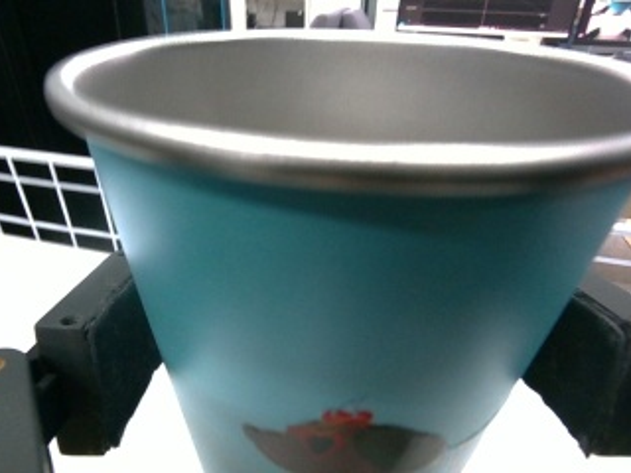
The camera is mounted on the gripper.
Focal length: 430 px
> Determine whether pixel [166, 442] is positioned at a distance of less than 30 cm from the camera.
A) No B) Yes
B) Yes
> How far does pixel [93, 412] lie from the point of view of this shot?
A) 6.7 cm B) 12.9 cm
A) 6.7 cm
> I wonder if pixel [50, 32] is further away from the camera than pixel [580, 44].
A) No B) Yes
A) No
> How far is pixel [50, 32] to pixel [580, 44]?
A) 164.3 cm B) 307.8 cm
A) 164.3 cm
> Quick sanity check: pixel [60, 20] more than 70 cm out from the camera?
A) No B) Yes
B) Yes
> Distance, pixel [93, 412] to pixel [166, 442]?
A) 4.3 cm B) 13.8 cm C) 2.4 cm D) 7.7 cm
D) 7.7 cm
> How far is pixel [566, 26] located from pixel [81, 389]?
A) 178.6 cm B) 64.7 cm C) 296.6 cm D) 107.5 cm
A) 178.6 cm
